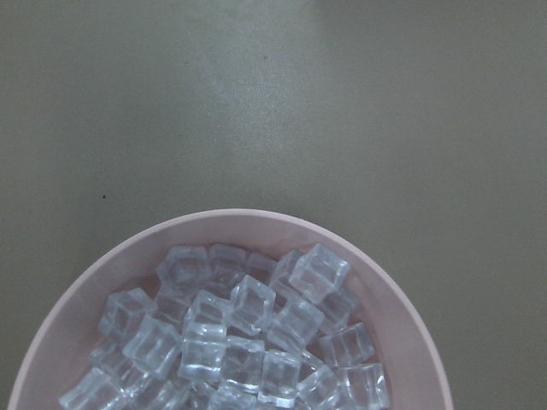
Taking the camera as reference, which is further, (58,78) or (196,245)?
(58,78)

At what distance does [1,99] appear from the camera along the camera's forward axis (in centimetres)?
31.4

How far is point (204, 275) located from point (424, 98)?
23.7 centimetres

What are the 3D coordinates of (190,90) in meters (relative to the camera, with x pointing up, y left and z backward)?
(0.094, 0.069, -0.325)

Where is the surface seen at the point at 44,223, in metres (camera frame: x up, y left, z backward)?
(-0.014, 0.169, -0.290)

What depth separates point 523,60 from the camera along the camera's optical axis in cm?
35.2

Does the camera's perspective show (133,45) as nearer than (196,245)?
No

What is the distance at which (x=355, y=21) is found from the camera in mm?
353

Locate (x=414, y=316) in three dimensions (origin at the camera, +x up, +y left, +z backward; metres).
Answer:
(-0.055, -0.069, -0.194)

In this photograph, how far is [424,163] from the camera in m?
0.320

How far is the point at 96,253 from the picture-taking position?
0.287 m

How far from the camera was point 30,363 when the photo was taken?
0.178 m

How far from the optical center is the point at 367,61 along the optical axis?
13.48 inches

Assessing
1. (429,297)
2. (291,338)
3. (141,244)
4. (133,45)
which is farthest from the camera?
(133,45)

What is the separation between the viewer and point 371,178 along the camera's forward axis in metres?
0.314

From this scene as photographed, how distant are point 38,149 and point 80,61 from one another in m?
0.082

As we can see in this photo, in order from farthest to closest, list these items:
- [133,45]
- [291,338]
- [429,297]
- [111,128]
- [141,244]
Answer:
[133,45]
[111,128]
[429,297]
[291,338]
[141,244]

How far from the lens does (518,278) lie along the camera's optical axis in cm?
30.0

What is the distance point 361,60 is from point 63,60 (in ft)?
0.820

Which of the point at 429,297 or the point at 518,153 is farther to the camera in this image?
the point at 518,153

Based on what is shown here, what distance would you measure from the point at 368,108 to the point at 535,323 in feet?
0.679

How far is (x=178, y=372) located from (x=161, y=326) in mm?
26

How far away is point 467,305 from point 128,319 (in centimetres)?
23.5
